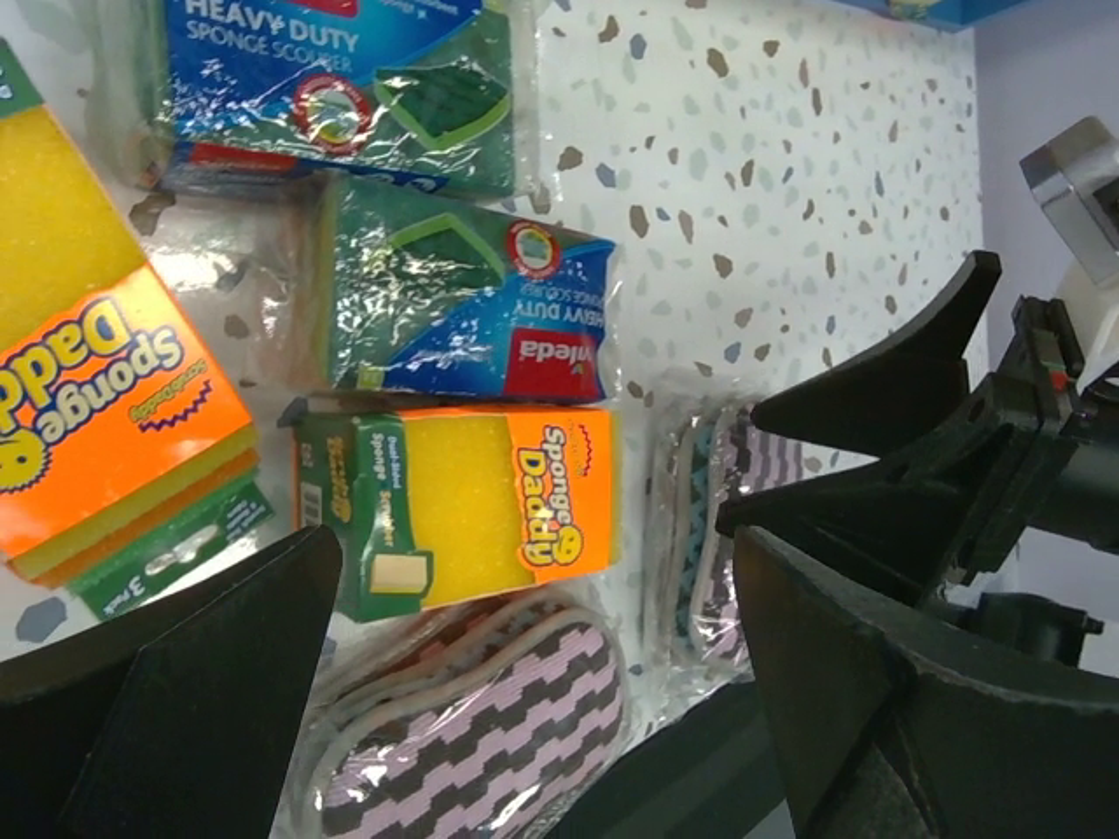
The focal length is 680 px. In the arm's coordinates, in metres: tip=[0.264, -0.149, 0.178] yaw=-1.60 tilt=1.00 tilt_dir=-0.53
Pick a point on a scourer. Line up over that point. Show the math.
Scourer: at (451, 506)
Spot straight below the gripper: (362, 492)
Error right in the image ≈ 0.035 m
Error up in the image ≈ -0.008 m
Image right, in the arm's axes = (cos(yaw), sin(yaw)) = (cos(-1.60), sin(-1.60)) = (-0.029, -1.000)
Image up, in the arm's axes = (-sin(yaw), cos(yaw)) = (1.000, -0.029)
Move = error right × image right + error up × image up = 0.035 × (-0.029, -1.000) + (-0.008) × (1.000, -0.029) = (-0.009, -0.035) m
Goal = tip + move = (0.264, -0.149) + (-0.009, -0.035) = (0.255, -0.184) m
Distance to move = √((-0.009)² + (-0.035)²) = 0.036 m
Lined up before the move (within 0.02 m)? 0.036 ≥ 0.02, so no
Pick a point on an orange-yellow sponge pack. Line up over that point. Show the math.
Orange-yellow sponge pack: at (123, 415)
Spot straight below the gripper: (362, 492)
Error right in the image ≈ -0.068 m
Error up in the image ≈ 0.025 m
Image right, in the arm's axes = (cos(yaw), sin(yaw)) = (cos(-1.60), sin(-1.60)) = (-0.029, -1.000)
Image up, in the arm's axes = (-sin(yaw), cos(yaw)) = (1.000, -0.029)
Move = error right × image right + error up × image up = -0.068 × (-0.029, -1.000) + 0.025 × (1.000, -0.029) = (0.027, 0.067) m
Goal = tip + move = (0.264, -0.149) + (0.027, 0.067) = (0.291, -0.082) m
Distance to move = √(0.027² + 0.067²) = 0.072 m
Lined up before the move (within 0.02 m)? 0.072 ≥ 0.02, so no
